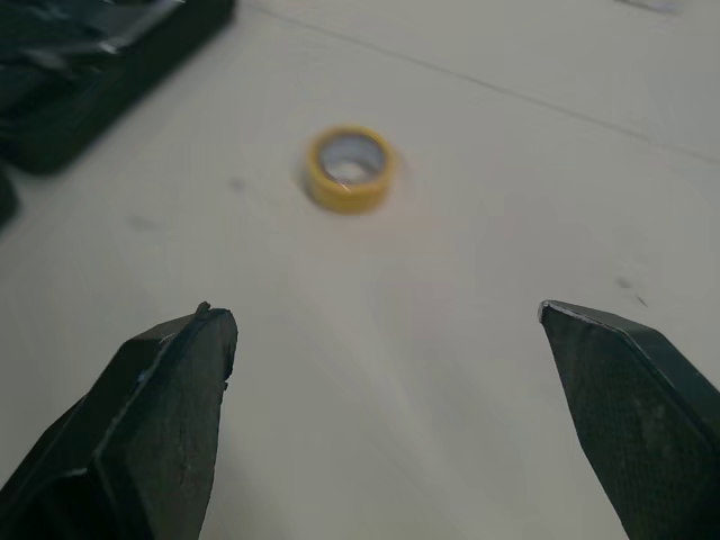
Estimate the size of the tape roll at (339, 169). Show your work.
Real size: about 4.4 cm
Opposite edges: (308, 169), (394, 169)
Size in the image = 394 - 308 = 86 px
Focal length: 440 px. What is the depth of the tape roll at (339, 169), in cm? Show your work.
Distance = focal length * real size / size in the image = 440 * 4.4 / 86 = 22.5 cm
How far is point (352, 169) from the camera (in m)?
0.244
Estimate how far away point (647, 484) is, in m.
0.065
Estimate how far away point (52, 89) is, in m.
0.235
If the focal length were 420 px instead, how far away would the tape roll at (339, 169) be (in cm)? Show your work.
Distance = focal length * real size / size in the image = 420 * 4.4 / 86 = 21.5 cm
